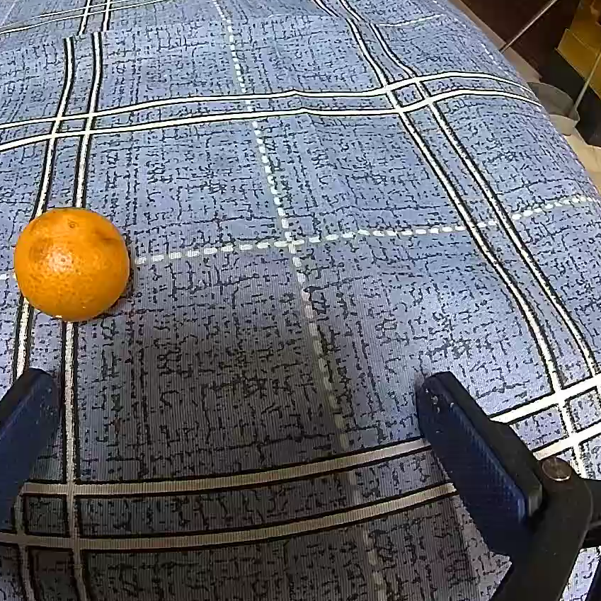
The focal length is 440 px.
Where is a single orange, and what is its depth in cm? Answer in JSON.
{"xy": [71, 263], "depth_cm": 10.7}
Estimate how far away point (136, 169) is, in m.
0.162
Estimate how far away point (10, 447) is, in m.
0.077
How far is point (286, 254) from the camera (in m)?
0.138
